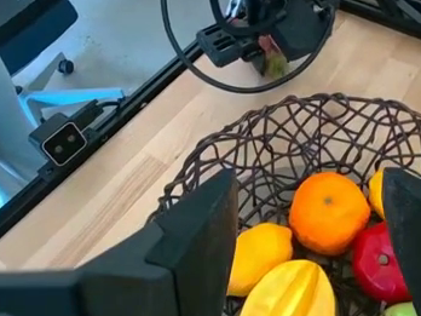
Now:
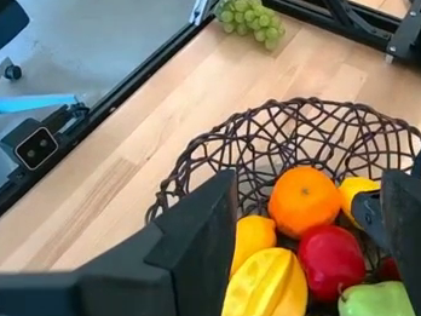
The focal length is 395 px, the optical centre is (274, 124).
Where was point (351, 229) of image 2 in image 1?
hidden
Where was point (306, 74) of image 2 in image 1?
[349, 69]
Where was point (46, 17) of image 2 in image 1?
[98, 13]
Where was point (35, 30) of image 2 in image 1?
[87, 26]
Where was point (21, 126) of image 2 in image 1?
[49, 121]
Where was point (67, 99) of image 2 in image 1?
[114, 93]
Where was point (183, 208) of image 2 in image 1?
on the gripper
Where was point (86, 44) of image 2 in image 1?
[134, 39]
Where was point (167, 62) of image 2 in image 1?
[201, 56]
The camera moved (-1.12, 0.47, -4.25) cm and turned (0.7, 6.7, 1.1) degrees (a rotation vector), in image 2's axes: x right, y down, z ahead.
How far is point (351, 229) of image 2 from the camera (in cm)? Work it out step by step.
Same point in image 1: hidden, so can't triangulate
Estimated depth ≈ 41.6 cm
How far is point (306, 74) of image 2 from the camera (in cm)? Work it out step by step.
Same point in image 1: (349, 69)
Lens distortion: small
Corrected for the turn = (349, 69) rotated by (-0.7, -6.7, -1.1) degrees = (301, 74)
Shift in x = 301 − 306 = -5 px, too small to triangulate
Estimated depth ≈ 60.9 cm
